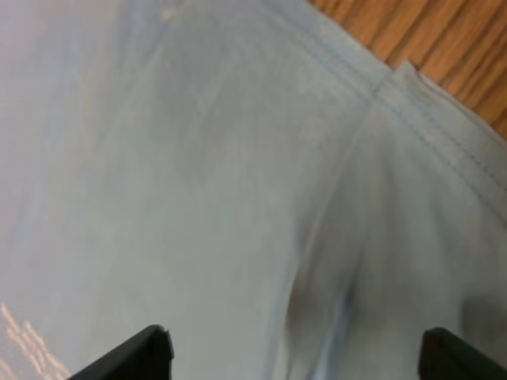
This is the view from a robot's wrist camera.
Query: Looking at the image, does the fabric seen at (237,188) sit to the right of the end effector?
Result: no
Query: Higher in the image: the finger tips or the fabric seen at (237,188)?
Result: the fabric seen at (237,188)
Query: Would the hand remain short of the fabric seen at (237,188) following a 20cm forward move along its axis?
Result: no
